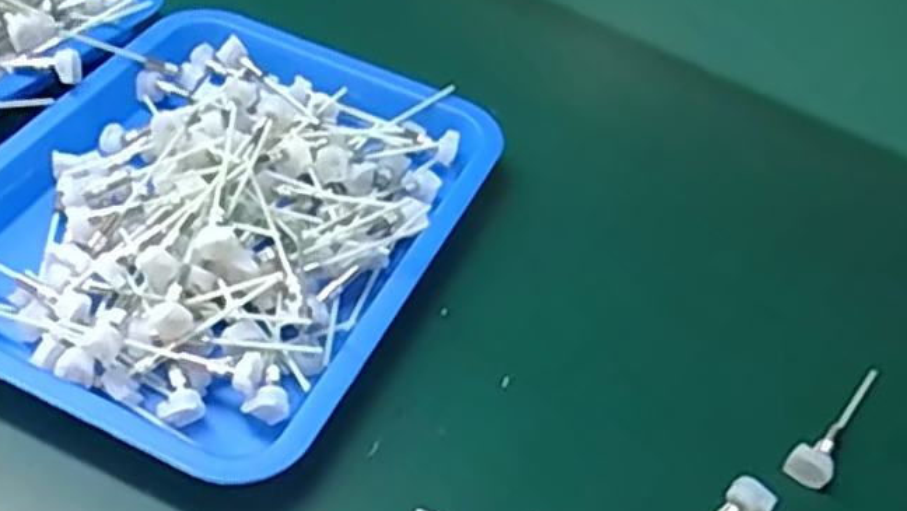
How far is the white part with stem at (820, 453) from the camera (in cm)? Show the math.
Opposite edges: (878, 373), (782, 472)
Actual size ≈ 6.6 cm
Size in pixels = √((878 − 782)² + (472 − 373)²) = 138 px
Focal length ≈ 950 px
Depth = focal length × actual size / size in pixels = 950 × 6.6 / 138 = 45.4 cm
